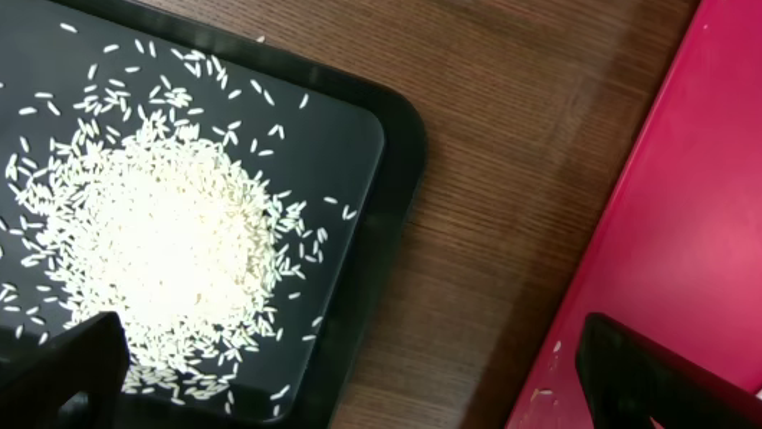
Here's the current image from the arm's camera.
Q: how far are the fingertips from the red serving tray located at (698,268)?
approximately 23.3 centimeters
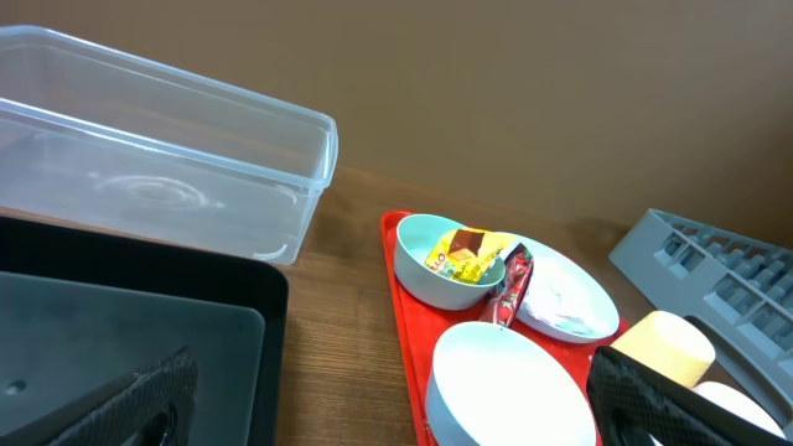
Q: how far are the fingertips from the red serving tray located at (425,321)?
approximately 29.0 centimeters
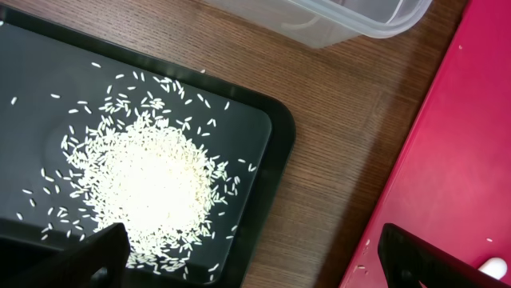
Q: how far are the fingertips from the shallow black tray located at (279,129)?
approximately 12.9 centimeters
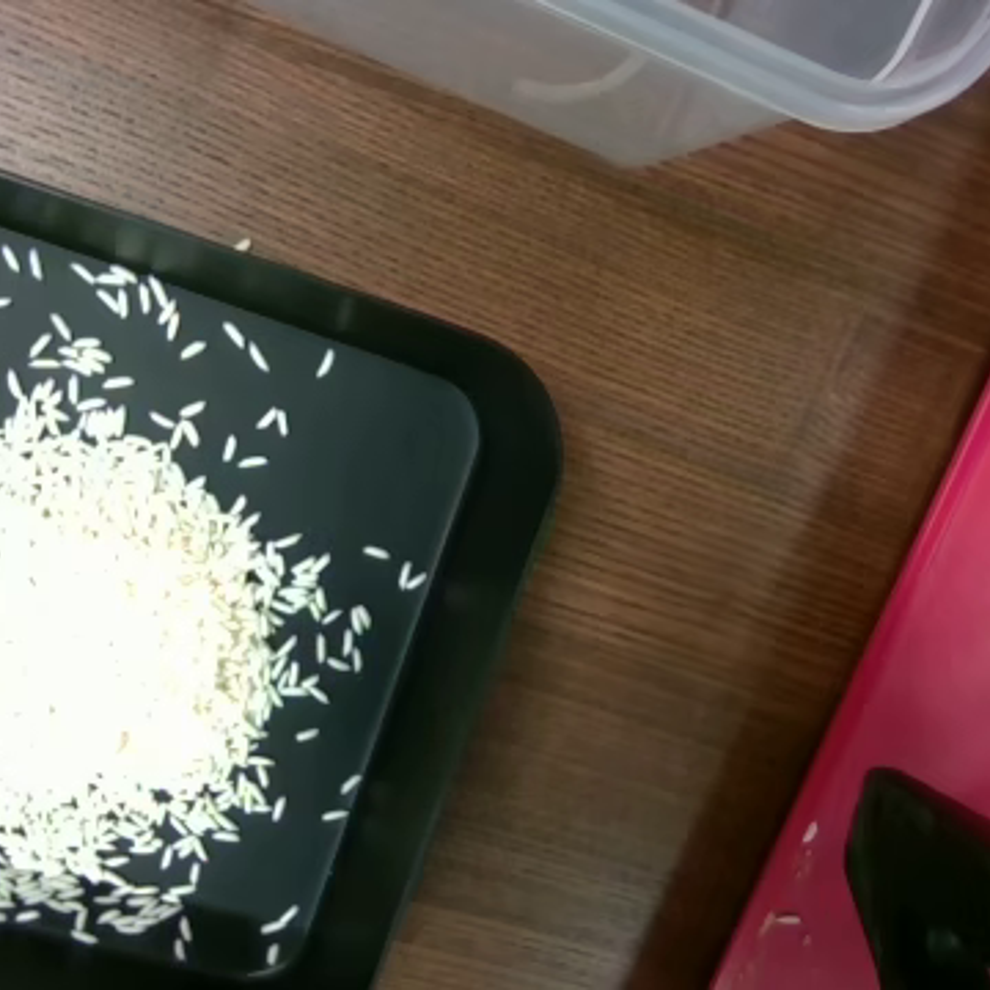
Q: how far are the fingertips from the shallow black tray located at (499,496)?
approximately 12.6 centimeters
